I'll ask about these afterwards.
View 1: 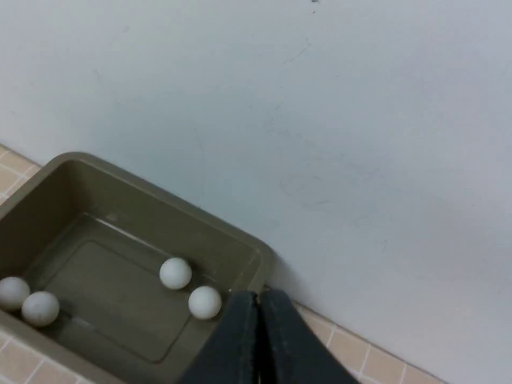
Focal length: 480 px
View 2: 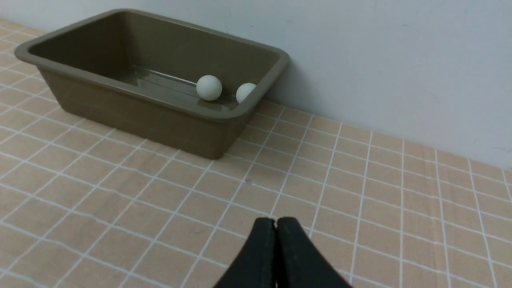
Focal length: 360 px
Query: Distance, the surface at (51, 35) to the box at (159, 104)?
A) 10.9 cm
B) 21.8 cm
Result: B
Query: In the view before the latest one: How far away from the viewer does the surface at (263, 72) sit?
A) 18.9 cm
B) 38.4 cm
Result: B
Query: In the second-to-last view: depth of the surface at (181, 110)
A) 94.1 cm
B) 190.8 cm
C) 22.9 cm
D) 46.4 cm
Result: D
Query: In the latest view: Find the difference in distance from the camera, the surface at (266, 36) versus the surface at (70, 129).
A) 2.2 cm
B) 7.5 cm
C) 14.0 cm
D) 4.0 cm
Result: B
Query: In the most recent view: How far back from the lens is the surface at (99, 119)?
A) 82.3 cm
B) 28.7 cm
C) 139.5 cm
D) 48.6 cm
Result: D
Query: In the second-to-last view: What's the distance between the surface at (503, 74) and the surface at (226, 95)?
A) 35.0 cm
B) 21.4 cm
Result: B
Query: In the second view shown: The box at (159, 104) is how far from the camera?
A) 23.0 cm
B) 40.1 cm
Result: B
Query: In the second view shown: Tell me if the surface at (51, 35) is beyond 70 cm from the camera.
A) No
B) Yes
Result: A
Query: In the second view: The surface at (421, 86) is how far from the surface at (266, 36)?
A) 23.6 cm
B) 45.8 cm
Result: A
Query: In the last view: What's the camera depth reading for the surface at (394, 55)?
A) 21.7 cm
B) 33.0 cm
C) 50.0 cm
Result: C
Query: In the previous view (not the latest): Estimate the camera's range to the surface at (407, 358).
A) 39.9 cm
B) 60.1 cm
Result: B
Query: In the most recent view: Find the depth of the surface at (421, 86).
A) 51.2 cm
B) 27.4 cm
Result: A
